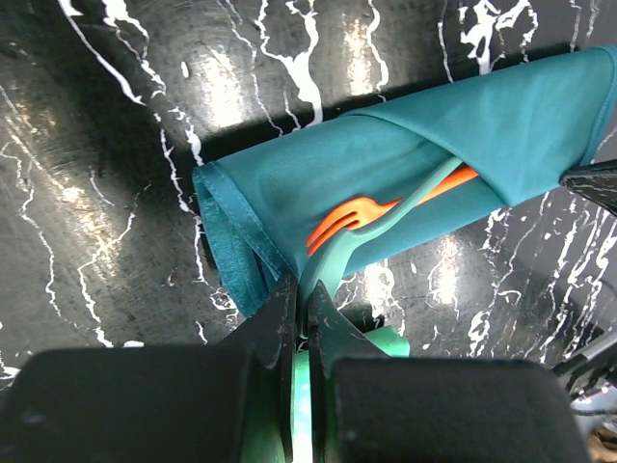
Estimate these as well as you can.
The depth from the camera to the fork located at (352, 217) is 6.8 in.
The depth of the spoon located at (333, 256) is 6.1 in.
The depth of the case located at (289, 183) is 6.1 in.
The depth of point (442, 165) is 7.3 in.
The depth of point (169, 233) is 6.4 in.
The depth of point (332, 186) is 6.5 in.
